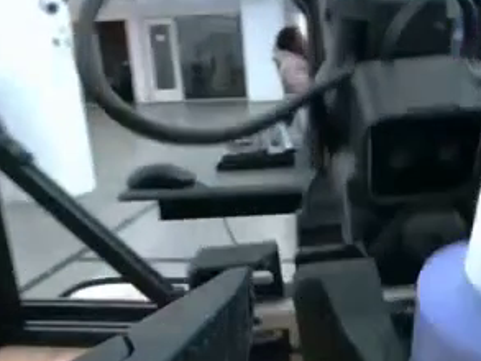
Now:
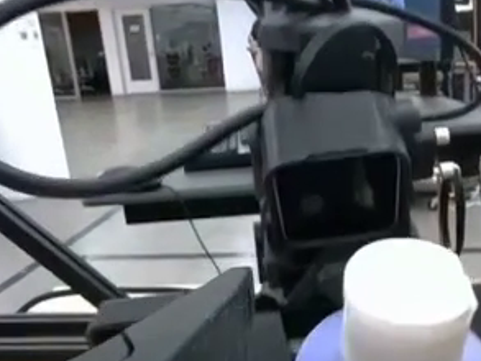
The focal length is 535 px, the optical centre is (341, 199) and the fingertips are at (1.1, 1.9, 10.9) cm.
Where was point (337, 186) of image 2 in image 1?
[424, 143]
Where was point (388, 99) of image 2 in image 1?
[470, 63]
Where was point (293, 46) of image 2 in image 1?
[367, 15]
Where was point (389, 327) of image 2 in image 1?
out of view
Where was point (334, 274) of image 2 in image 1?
[420, 226]
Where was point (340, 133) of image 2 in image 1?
[433, 90]
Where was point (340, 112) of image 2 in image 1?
[430, 72]
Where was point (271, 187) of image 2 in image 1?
[365, 143]
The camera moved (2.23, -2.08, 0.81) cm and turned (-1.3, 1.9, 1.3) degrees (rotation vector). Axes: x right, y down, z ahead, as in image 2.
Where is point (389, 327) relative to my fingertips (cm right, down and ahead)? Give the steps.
In image 1: out of view, so can't triangulate
Estimated depth ≈ 10.1 cm
Right of the camera = (x - centre x) × depth / focal length = (389 - 341) × 10.1 / 535 = 0.9 cm
Down from the camera = (y - centre y) × depth / focal length = (327 - 199) × 10.1 / 535 = 2.4 cm
From the fingertips = (right, down, depth) - fingertips = (0.9, 2.4, 10.1) - (1.1, 1.9, 10.9) = (-0.2, 0.5, -0.8) cm
Between the fingers? yes
